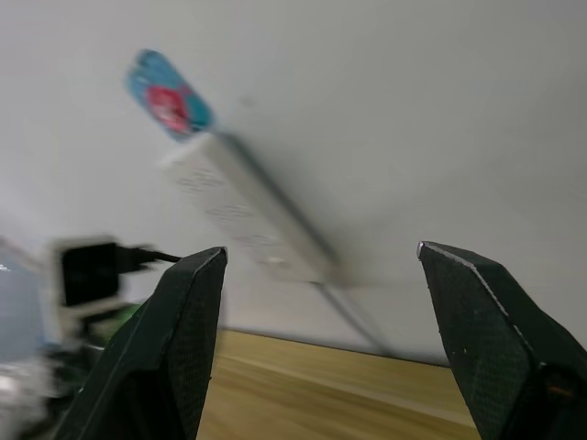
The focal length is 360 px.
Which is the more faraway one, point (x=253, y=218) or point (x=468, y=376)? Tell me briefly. point (x=253, y=218)
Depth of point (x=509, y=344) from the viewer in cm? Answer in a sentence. The camera is 6.3 cm from point (x=509, y=344).
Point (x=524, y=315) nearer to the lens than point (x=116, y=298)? Yep
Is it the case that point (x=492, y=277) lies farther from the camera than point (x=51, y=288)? Nope
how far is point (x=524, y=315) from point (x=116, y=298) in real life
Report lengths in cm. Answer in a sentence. The distance is about 25.5 cm.
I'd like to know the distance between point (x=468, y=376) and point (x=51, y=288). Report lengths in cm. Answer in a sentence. My estimate is 24.9 cm.
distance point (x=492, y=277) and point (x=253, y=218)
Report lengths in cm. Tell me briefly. approx 25.3 cm
